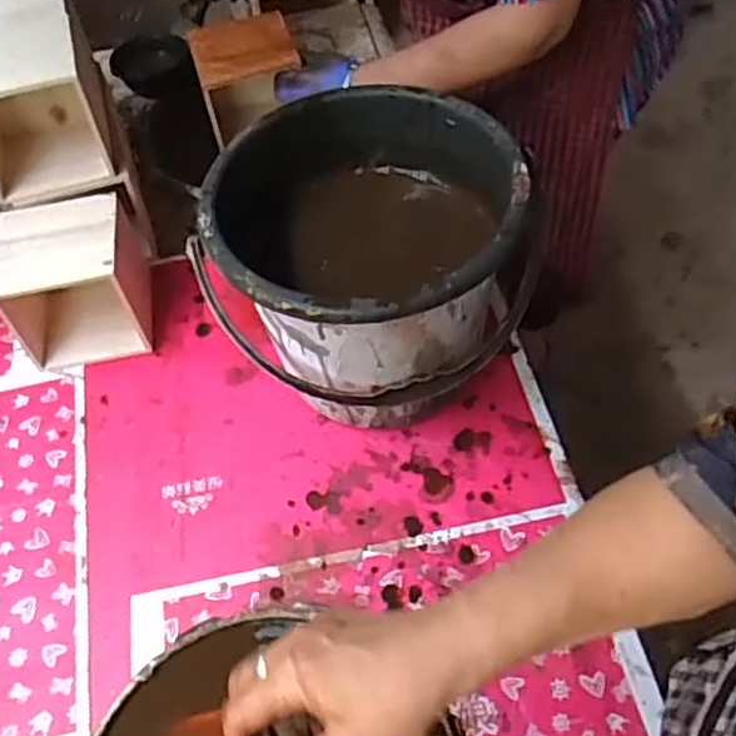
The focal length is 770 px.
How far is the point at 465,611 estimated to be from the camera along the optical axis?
1.192 ft

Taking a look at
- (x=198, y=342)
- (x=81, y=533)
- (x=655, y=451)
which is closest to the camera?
(x=81, y=533)

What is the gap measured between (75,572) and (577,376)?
1.130 metres

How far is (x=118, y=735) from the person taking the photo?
0.609 m

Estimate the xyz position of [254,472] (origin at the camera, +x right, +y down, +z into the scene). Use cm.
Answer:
(-11.1, 10.2, 75.1)

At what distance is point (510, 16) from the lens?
0.776m

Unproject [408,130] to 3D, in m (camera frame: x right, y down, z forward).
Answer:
(0.037, -0.217, 0.699)

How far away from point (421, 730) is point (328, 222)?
449 millimetres

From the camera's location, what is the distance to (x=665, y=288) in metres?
1.620

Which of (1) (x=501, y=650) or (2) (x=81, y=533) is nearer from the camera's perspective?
(1) (x=501, y=650)

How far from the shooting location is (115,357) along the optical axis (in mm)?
849

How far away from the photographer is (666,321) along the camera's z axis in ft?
5.248

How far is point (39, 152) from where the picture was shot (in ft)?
2.804

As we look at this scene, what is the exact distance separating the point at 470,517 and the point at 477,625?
34.9 centimetres

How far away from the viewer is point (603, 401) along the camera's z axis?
1570 millimetres

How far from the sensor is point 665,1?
88.3 centimetres

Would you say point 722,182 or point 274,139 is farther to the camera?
point 722,182

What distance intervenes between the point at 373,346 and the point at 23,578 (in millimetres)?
392

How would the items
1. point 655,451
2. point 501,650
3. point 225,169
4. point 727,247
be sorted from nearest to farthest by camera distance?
point 501,650 < point 225,169 < point 655,451 < point 727,247

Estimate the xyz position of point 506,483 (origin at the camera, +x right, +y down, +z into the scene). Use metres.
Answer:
(0.129, 0.108, 0.718)

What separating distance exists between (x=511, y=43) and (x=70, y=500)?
2.111ft

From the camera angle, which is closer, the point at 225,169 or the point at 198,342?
the point at 225,169

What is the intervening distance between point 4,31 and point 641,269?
1.291 m
